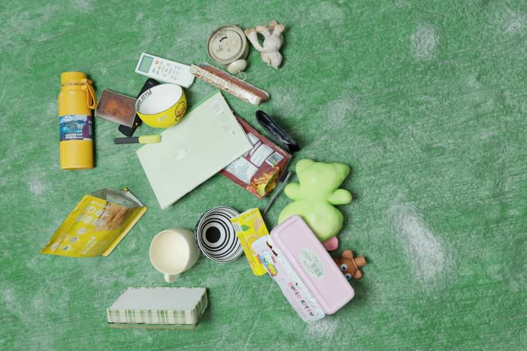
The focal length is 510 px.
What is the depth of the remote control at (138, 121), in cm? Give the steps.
Edges: (156, 80), (123, 134)
Physical span across the line of sight ≈ 15.2 cm
Span in pixels = √((156 - 123)² + (134 - 80)²) = 63 px
Distance from the camera = focal length × physical span / span in pixels = 510 × 15.2 / 63 = 123.0 cm
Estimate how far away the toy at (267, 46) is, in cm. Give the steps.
Edges: (275, 20), (275, 68)
Physical span across the line of sight ≈ 10.6 cm
Span in pixels = 68 - 20 = 48 px
Distance from the camera = focal length × physical span / span in pixels = 510 × 10.6 / 48 = 112.6 cm
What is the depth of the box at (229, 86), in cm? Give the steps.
Edges: (191, 65), (264, 100)
Physical span across the line of sight ≈ 18.3 cm
Span in pixels = √((264 - 191)² + (100 - 65)²) = 81 px
Distance from the camera = focal length × physical span / span in pixels = 510 × 18.3 / 81 = 115.2 cm
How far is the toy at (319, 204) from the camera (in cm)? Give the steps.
Edges: (346, 164), (319, 240)
Physical span across the line of sight ≈ 17.0 cm
Span in pixels = √((346 - 319)² + (240 - 164)²) = 81 px
Distance from the camera = focal length × physical span / span in pixels = 510 × 17.0 / 81 = 107.0 cm
